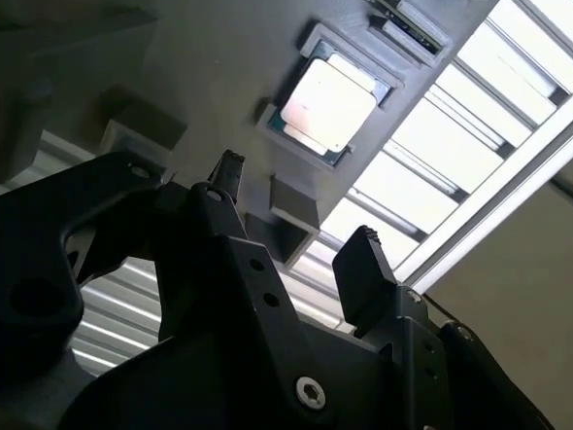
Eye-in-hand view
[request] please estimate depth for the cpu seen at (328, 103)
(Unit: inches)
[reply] 8.2 in
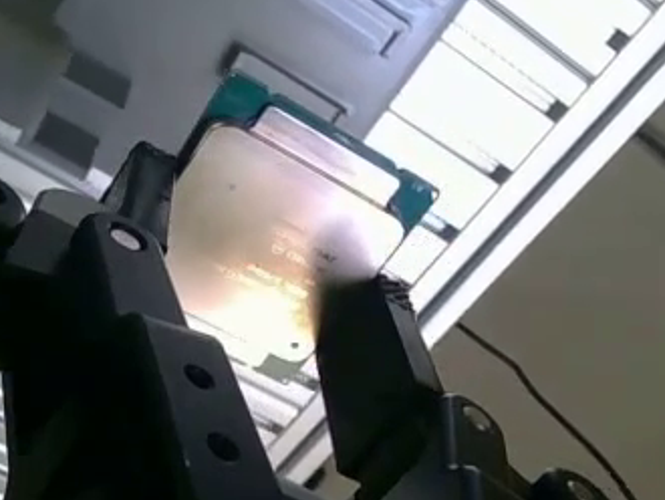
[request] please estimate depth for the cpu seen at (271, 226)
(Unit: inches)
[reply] 5.6 in
